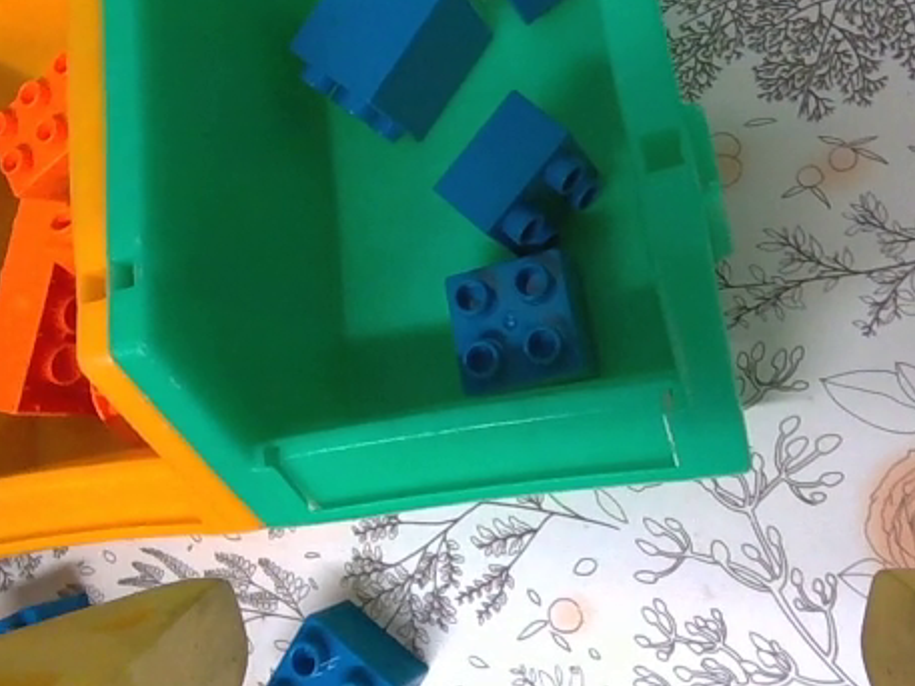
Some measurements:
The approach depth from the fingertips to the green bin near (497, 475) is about 3 inches.
